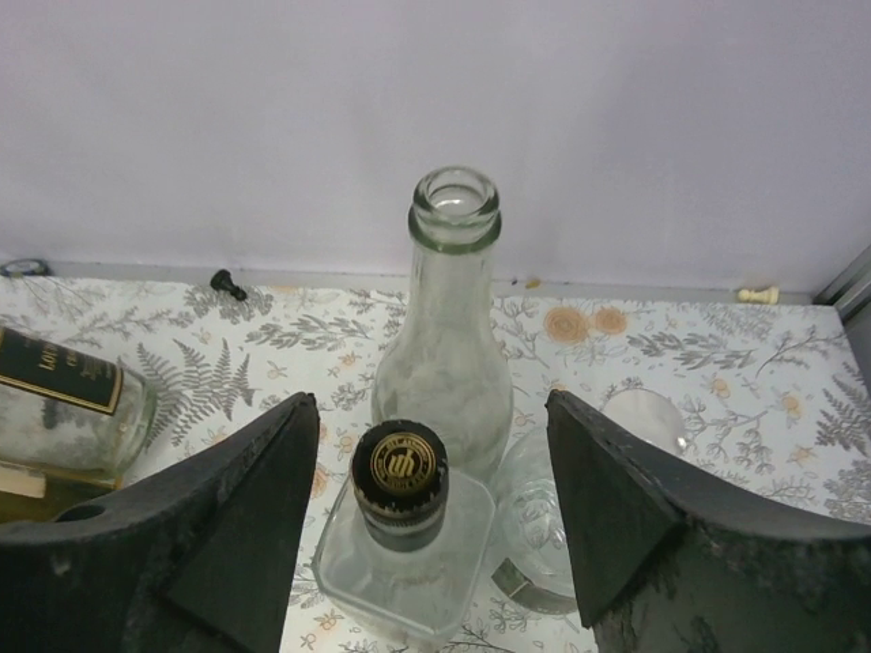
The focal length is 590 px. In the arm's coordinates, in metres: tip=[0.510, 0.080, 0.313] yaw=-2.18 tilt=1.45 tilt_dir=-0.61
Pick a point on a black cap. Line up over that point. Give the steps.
Black cap: at (402, 476)
Spot straight below the gripper: (430, 442)
Error right in the picture ≈ -0.008 m
Error up in the picture ≈ -0.009 m
Picture right, in the arm's axes = (cos(yaw), sin(yaw)) = (cos(-2.18), sin(-2.18)) = (-0.572, -0.820)
Picture up, in the arm's axes = (-sin(yaw), cos(yaw)) = (0.820, -0.572)
Move = error right · picture right + error up · picture up = -0.008 · (-0.572, -0.820) + (-0.009) · (0.820, -0.572) = (-0.003, 0.012) m
Goal = tip + move = (0.510, 0.080) + (-0.003, 0.012) = (0.507, 0.092) m
Distance to move = √((-0.003)² + 0.012²) = 0.012 m
Lined up to begin with (within 0.02 m)? 0.012 < 0.02, so yes
